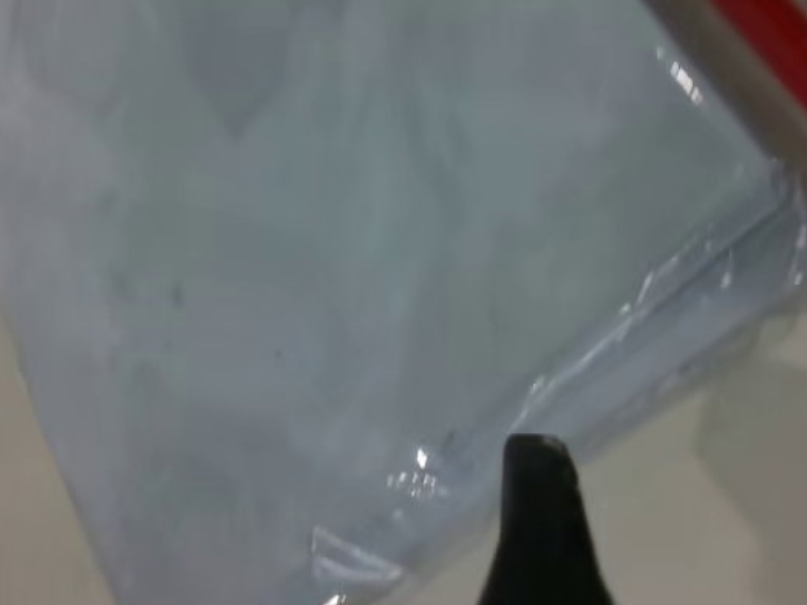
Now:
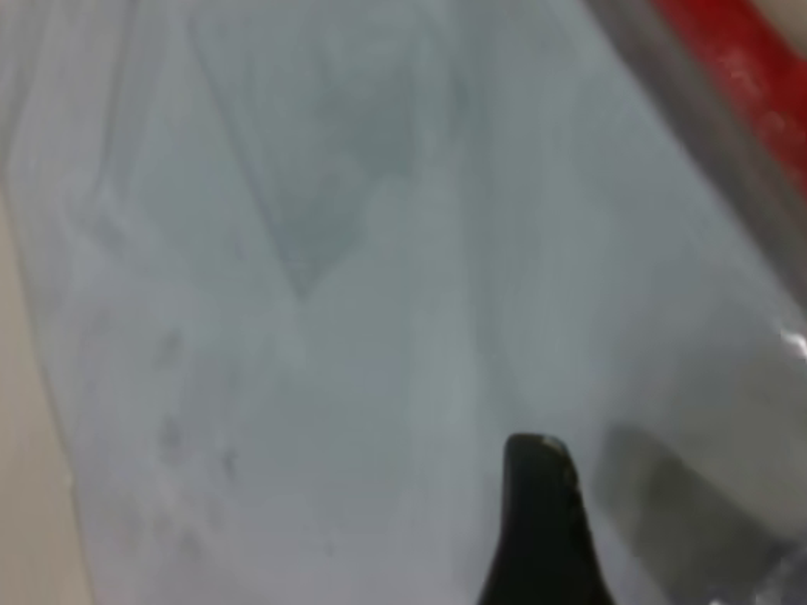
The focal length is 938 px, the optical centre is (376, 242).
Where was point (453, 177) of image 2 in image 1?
[360, 28]
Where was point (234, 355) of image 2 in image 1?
[167, 209]
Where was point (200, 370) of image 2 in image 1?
[134, 227]
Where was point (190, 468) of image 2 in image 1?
[134, 313]
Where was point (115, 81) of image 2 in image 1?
out of view
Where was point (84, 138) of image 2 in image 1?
out of view
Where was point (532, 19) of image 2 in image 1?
out of view
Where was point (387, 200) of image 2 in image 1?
[301, 54]
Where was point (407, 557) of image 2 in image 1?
[344, 349]
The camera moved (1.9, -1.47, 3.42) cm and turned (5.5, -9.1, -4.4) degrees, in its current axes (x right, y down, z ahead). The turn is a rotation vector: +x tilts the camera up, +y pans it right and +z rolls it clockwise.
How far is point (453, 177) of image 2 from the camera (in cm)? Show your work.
Match in image 1: (360, 28)
Lens distortion: small
With the camera's turn undone = (360, 28) rotated by (-5.5, 9.1, 4.4) degrees = (522, 124)
Disparity in x = 522 − 453 = 69 px
Pixels from centre = 522 − 376 = 146 px
Depth = (focal length × move right − pixels from centre × move ahead) ÷ disparity = (938 × 1.9 − 146 × 3.42) ÷ 69 = (1782.2 − 499.32) ÷ 69 = 1282.88 ÷ 69 = 18.6 cm
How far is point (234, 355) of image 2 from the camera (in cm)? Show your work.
Match in image 1: (167, 209)
Lens distortion: small
With the camera's turn undone = (167, 209) rotated by (-5.5, 9.1, 4.4) degrees = (319, 289)
Disparity in x = 319 − 234 = 85 px
Pixels from centre = 319 − 376 = -57 px
Depth = (focal length × move right − pixels from centre × move ahead) ÷ disparity = (938 × 1.9 − (-57) × 3.42) ÷ 85 = (1782.2 − (-194.94)) ÷ 85 = 1977.14 ÷ 85 = 23.3 cm
